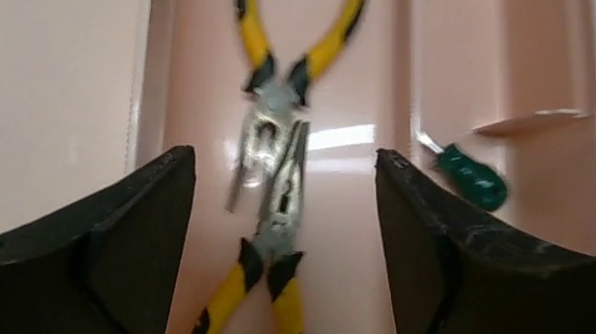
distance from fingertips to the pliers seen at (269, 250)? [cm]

around 12.0cm

